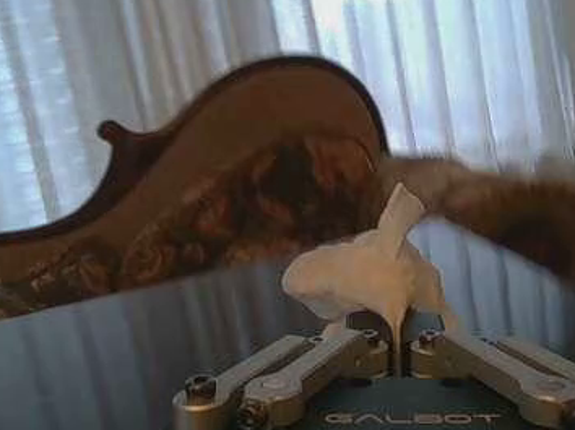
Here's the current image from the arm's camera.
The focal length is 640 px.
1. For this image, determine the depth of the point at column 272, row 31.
98.1 in
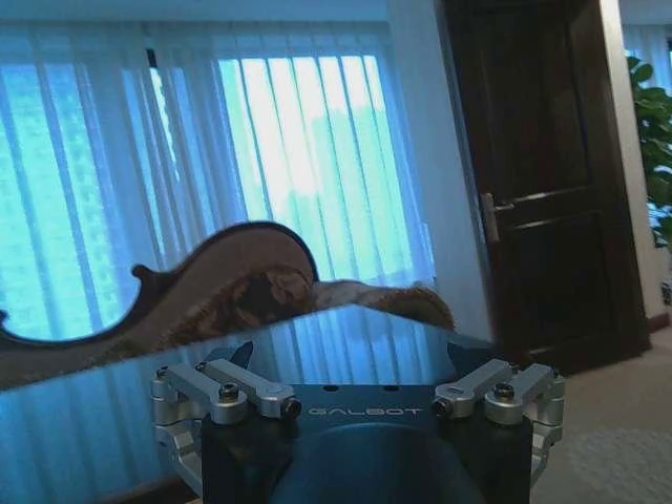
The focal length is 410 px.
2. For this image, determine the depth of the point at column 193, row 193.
97.7 in
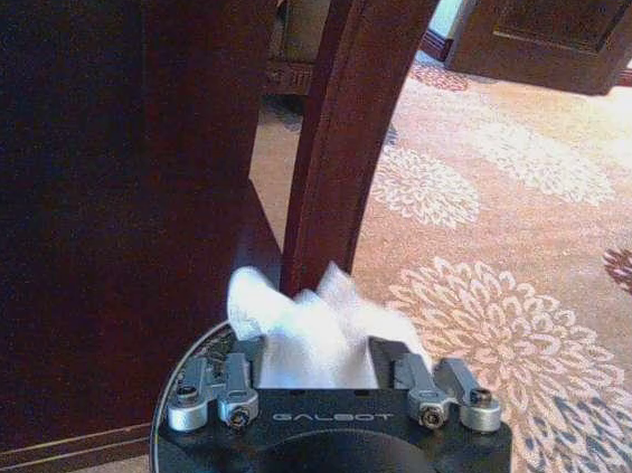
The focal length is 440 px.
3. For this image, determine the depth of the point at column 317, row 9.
39.5 in
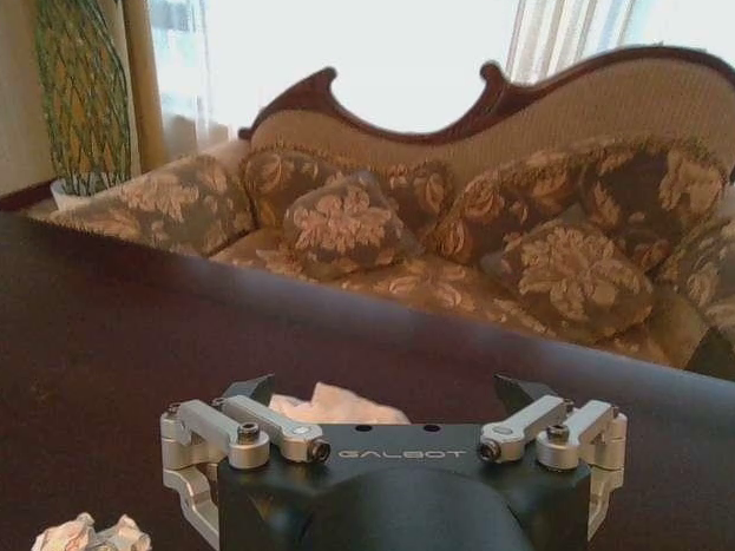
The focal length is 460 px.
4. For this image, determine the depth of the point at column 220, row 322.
17.7 in
